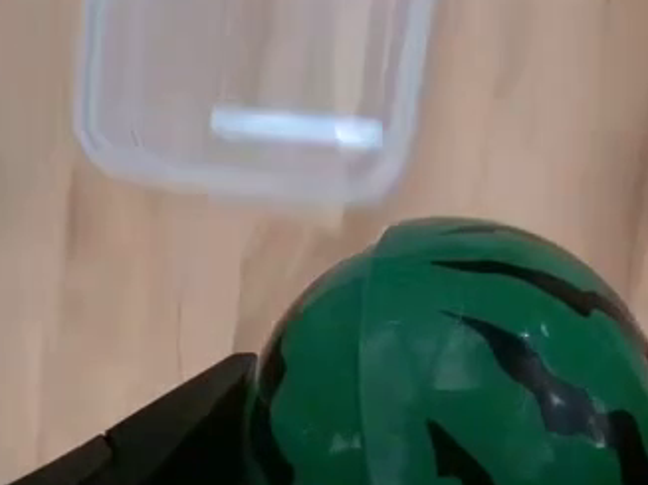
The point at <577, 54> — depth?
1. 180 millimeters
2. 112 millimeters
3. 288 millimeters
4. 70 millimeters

3

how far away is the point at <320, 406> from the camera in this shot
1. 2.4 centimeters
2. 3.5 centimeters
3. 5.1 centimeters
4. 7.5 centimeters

4

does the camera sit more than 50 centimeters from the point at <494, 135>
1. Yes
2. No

2

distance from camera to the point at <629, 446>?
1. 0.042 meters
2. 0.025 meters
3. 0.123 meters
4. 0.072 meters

4

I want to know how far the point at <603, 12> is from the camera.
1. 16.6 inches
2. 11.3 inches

2

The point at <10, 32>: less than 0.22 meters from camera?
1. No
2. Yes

1

